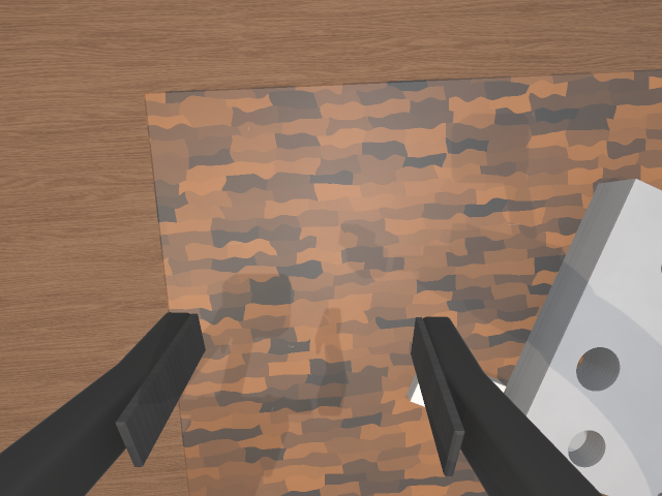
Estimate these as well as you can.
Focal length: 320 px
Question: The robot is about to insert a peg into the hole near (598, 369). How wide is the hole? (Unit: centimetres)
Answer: Around 3.3 cm.

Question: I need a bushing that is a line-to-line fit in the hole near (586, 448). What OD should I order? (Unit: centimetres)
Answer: Around 2.9 cm.

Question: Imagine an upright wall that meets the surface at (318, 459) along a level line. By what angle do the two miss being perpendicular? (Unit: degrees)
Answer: Around 0 degrees.

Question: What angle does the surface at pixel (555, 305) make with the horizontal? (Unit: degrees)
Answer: Around 90 degrees.

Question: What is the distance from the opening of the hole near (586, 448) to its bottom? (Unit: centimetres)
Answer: Around 1.6 cm.

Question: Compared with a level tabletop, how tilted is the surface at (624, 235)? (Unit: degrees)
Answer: Around 0 degrees.

